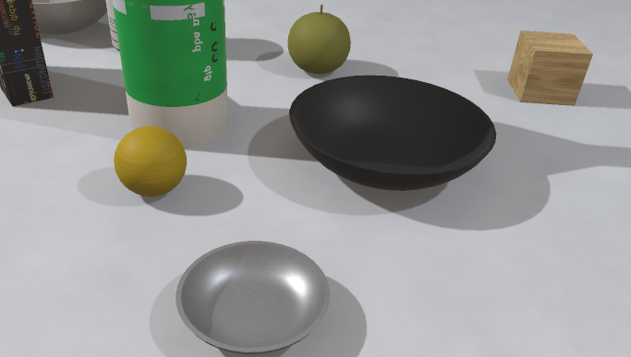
> How far is the cube at <549, 67> from me, looking through this camera (meters)?
~0.587 meters
> Please report the distance between the lens and the surface at <482, 269>. Measure in meters.
~0.387 meters
> If I'm looking through this camera, how far away is the ball at <150, 160> (meters)?
~0.400 meters
> At what distance from the camera does the surface at <175, 101> appear (meters)?
~0.467 meters
> How far is the bowl at <392, 131> from me, looking through this camera (meters)?
~0.529 meters
> How far does the camera sit from the surface at <457, 144> (meters)?
~0.494 meters
> camera to the surface at <143, 169> distance pls
Measure in meters.
~0.400 meters
